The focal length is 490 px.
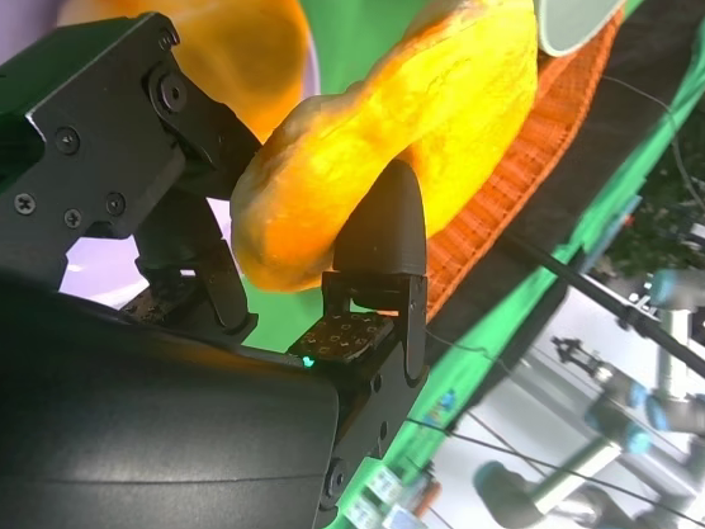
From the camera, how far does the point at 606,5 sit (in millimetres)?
331

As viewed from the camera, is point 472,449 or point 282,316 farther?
point 472,449

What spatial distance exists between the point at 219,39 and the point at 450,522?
6.906ft

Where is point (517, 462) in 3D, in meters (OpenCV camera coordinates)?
(0.646, 0.773, 1.929)

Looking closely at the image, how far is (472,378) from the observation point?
1074 millimetres

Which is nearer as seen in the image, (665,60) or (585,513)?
(665,60)

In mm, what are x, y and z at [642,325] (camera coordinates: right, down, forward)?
(508, 107, 866)

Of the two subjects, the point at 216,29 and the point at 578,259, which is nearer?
the point at 216,29

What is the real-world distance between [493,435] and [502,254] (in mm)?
1290

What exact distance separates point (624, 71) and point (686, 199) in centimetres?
423.7

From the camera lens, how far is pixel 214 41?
0.184 meters

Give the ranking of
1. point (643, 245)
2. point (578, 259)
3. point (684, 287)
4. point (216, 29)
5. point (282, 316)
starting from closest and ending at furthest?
point (216, 29) < point (282, 316) < point (578, 259) < point (684, 287) < point (643, 245)

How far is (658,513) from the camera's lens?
5.035 ft

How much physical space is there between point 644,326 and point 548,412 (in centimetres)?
96.9

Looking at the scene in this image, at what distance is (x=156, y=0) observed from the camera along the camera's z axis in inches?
6.66

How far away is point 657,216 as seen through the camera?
402.9cm

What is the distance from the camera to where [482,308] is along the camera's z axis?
3.009 ft

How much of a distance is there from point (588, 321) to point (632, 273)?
2.541 metres

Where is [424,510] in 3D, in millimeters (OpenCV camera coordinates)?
(138, 476, 953)

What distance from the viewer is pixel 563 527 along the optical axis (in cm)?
184.2

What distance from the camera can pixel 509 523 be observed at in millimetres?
1393

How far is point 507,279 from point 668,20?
0.730 metres

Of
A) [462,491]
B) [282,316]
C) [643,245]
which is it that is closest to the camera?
[282,316]
